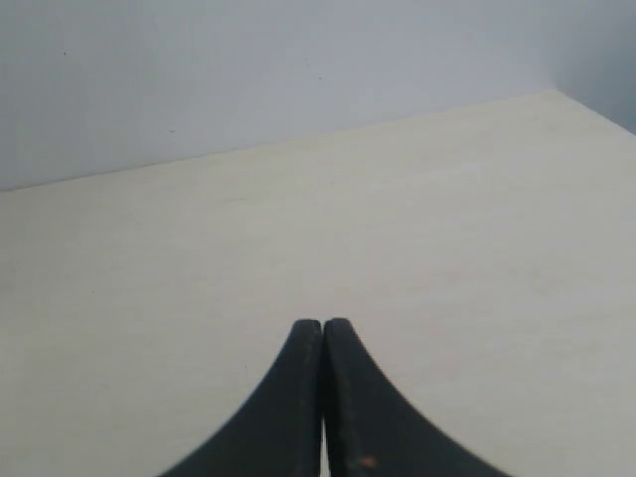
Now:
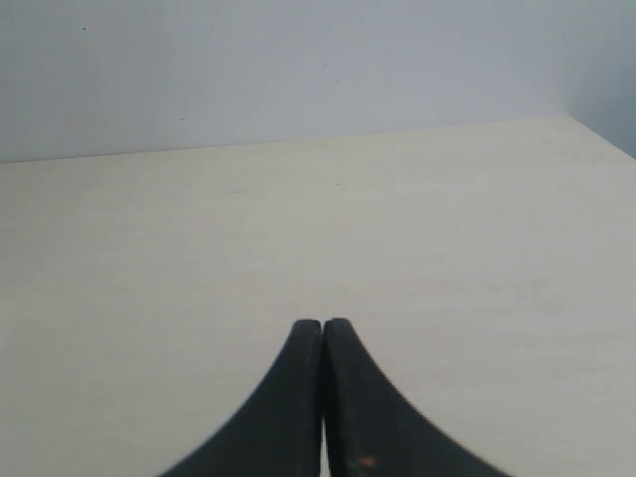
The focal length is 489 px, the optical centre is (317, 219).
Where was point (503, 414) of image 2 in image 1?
[508, 403]
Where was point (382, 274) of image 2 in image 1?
[381, 271]
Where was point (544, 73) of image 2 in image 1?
[527, 46]
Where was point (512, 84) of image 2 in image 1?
[496, 61]
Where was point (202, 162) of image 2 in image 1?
[195, 171]
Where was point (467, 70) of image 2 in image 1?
[450, 51]
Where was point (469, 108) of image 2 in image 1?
[456, 90]
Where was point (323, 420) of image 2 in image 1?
on the gripper
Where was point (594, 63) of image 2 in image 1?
[578, 31]
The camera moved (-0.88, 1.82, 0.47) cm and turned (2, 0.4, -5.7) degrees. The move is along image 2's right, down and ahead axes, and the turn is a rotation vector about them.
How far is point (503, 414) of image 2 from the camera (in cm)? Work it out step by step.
Same point in image 1: (508, 403)
Lens distortion: small
With the camera's turn undone = (508, 403) rotated by (-2, -0.4, 5.7) degrees = (487, 440)
Disparity in y = 440 - 414 = 26 px
Pixels from centre = 440 - 219 = 221 px
Depth = (focal length * move down - pixels from centre * move ahead) / disparity = (489 * 1.82 - 221 * 0.47) / 26 = (889.98 - 103.87) / 26 = 786.11 / 26 = 30.2 cm
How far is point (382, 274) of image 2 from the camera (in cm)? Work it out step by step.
Same point in image 1: (381, 271)
Lens distortion: small
With the camera's turn undone = (381, 271) rotated by (-2, -0.4, 5.7) degrees = (371, 294)
Disparity in y = 294 - 274 = 20 px
Pixels from centre = 294 - 219 = 75 px
Depth = (focal length * move down - pixels from centre * move ahead) / disparity = (489 * 1.82 - 75 * 0.47) / 20 = (889.98 - 35.25) / 20 = 854.73 / 20 = 42.7 cm
